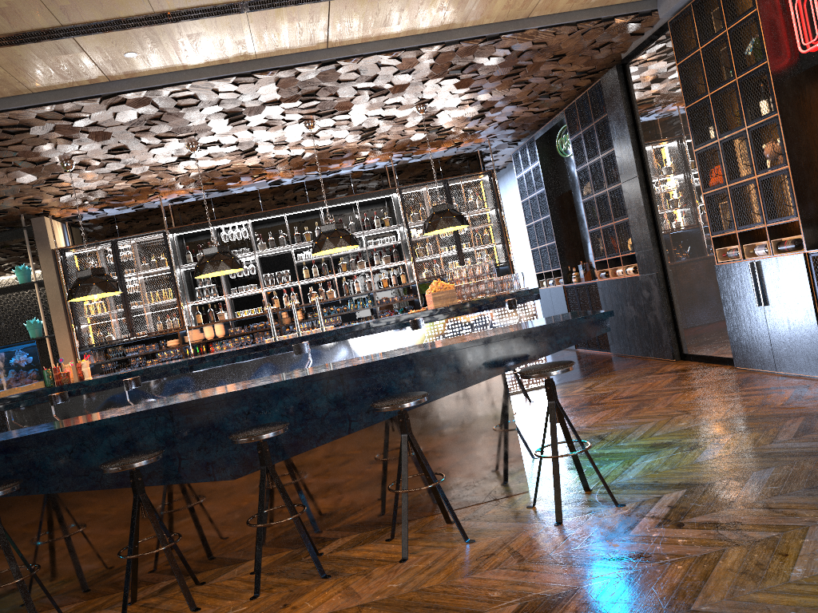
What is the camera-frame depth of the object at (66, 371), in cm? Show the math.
Opposite edges: (62, 357), (65, 384)
True span across the line of sight ~ 30.1 cm
Span in the image = sqrt((65 - 62)**2 + (384 - 357)**2) = 27 px
Focal length ~ 710 px
Distance = focal length * true span / span in the image = 710 * 30.1 / 27 = 791.5 cm
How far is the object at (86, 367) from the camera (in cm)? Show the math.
Opposite edges: (84, 357), (88, 380)
True span across the line of sight ~ 25.6 cm
Span in the image = sqrt((88 - 84)**2 + (380 - 357)**2) = 23 px
Distance = focal length * true span / span in the image = 710 * 25.6 / 23 = 790.3 cm
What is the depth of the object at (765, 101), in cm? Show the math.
Opposite edges: (761, 83), (768, 114)
True span across the line of sight ~ 27.8 cm
Span in the image = sqrt((768 - 761)**2 + (114 - 83)**2) = 32 px
Distance = focal length * true span / span in the image = 710 * 27.8 / 32 = 616.8 cm
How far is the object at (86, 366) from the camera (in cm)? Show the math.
Opposite edges: (84, 355), (88, 380)
True span across the line of sight ~ 27.3 cm
Span in the image = sqrt((88 - 84)**2 + (380 - 355)**2) = 25 px
Distance = focal length * true span / span in the image = 710 * 27.3 / 25 = 775.3 cm
